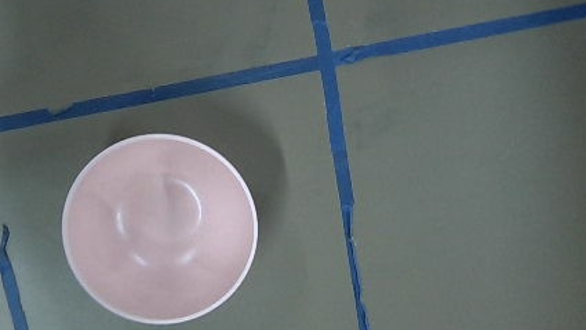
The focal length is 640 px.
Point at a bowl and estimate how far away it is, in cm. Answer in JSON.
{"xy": [160, 214], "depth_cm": 48.3}
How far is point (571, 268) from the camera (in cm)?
49.9
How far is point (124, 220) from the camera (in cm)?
48.0
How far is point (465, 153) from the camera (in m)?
0.48
